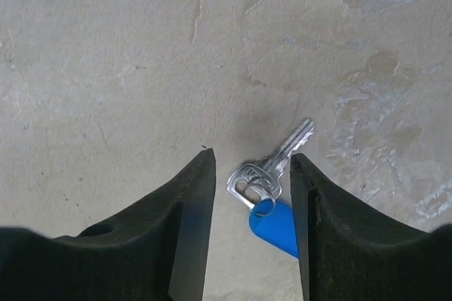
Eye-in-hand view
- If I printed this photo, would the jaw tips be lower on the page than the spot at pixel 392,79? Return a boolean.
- True.
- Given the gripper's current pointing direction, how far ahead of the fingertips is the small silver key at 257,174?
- 12 millimetres.
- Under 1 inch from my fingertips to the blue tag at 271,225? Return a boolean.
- False
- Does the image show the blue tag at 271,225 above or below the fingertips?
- Below.
